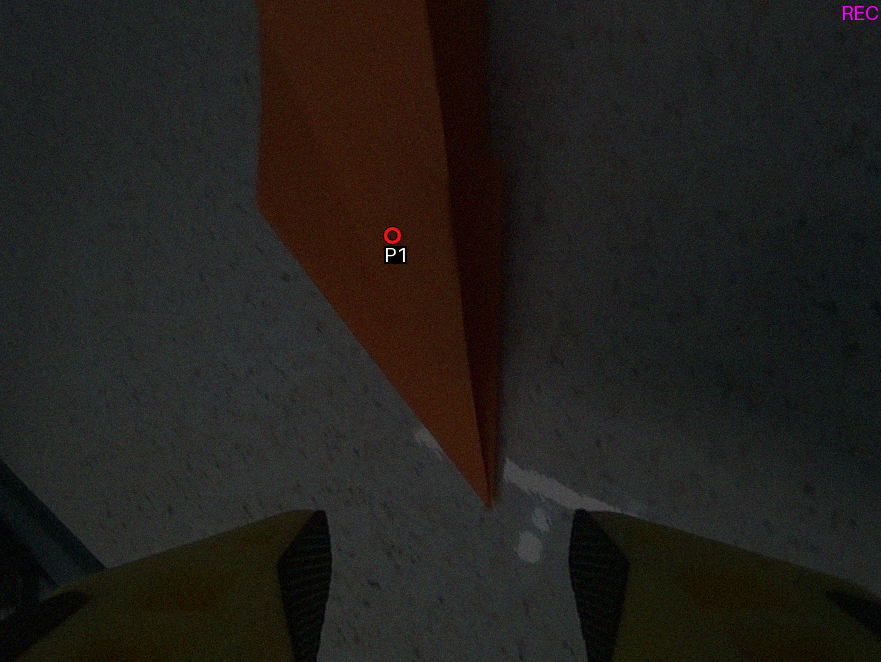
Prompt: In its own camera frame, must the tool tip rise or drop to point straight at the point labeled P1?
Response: Up.

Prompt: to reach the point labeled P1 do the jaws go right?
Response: No.

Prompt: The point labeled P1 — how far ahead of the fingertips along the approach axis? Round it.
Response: 7 centimeters.

